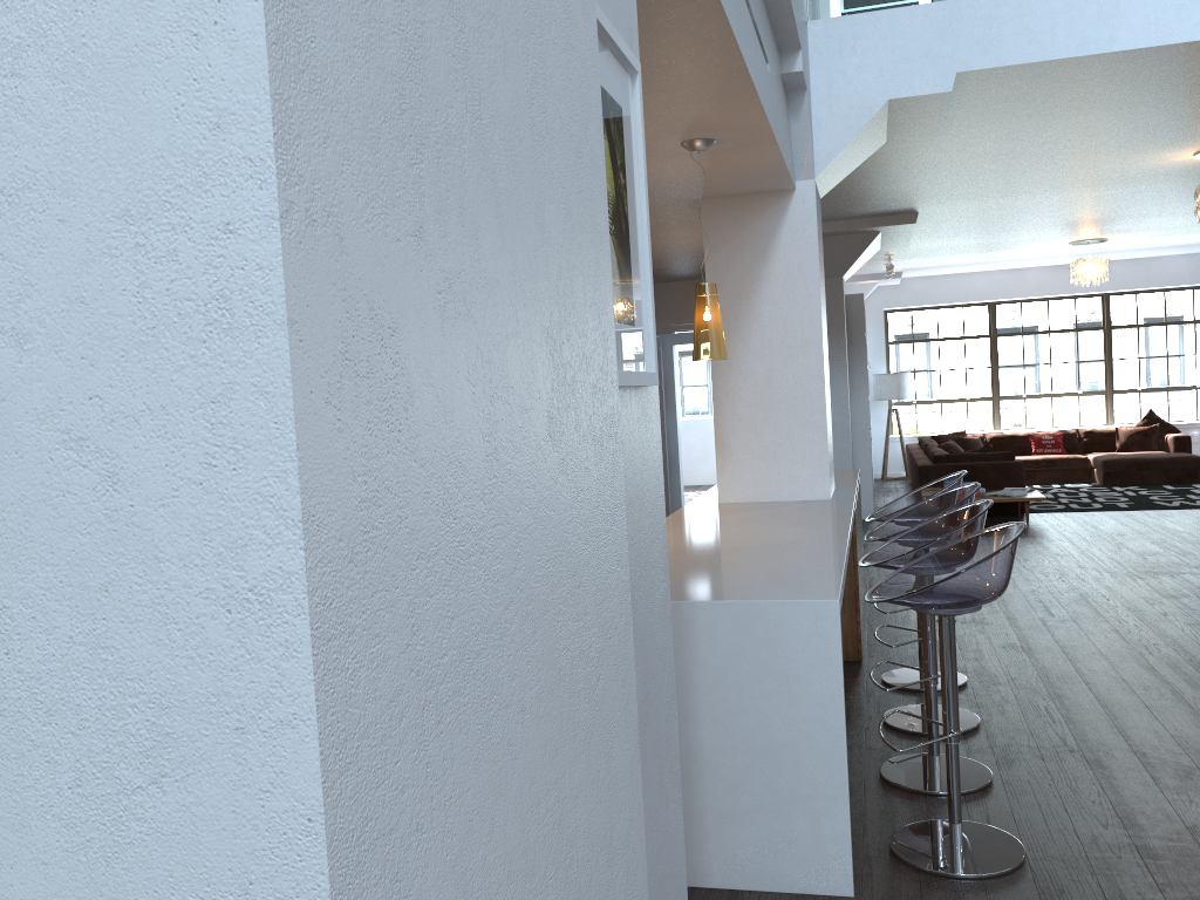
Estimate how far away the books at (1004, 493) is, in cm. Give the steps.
Edges: (984, 493), (1027, 492)
True span ~ 42.8 cm
Apparent span = sqrt((1027 - 984)**2 + (493 - 492)**2) = 43 px
Focal length ~ 1040 px
Depth = focal length * true span / apparent span = 1040 * 42.8 / 43 = 1035.2 cm
